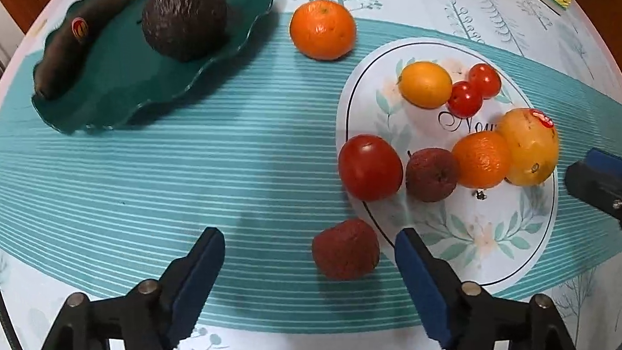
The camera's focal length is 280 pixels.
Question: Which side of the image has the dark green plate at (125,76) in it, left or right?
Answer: left

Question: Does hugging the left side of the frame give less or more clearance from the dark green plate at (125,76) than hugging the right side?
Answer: less

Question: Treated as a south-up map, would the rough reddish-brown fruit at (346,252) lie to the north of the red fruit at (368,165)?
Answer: yes

